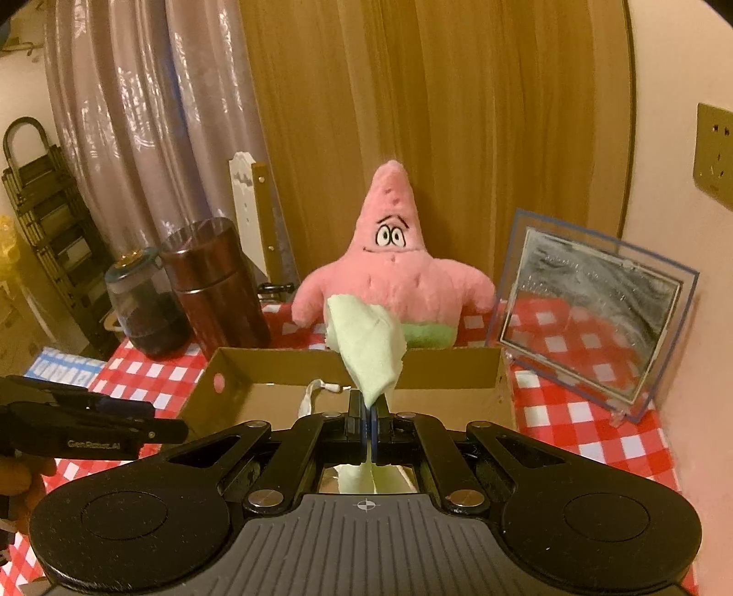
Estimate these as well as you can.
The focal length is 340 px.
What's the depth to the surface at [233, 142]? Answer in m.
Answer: approximately 1.227 metres
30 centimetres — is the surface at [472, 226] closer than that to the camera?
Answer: no
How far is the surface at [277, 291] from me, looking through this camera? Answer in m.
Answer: approximately 0.783 metres
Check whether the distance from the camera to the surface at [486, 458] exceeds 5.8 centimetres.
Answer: yes
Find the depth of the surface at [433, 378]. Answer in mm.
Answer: approximately 370 millimetres
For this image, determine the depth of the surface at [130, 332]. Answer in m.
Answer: approximately 0.457 metres
